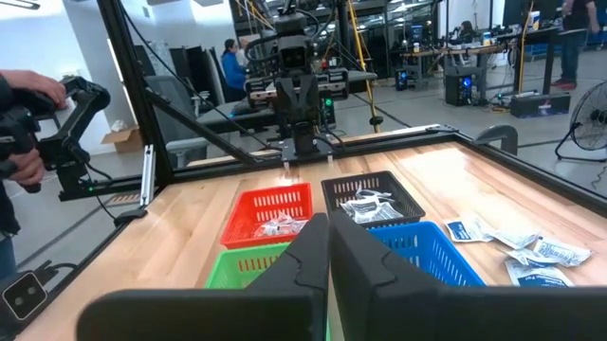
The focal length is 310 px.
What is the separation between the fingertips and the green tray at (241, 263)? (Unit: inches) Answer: 10.1 inches
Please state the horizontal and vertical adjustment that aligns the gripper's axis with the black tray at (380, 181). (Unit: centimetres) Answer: 11.4 centimetres to the right; 13.0 centimetres down
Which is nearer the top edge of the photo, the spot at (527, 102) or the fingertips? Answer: the spot at (527, 102)
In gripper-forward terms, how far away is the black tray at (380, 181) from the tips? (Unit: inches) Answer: 14.0 inches
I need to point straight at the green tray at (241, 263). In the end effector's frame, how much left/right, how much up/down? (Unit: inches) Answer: 3.0 inches to the left; 6.3 inches down
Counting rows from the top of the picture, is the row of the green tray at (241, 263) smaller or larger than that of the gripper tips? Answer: larger
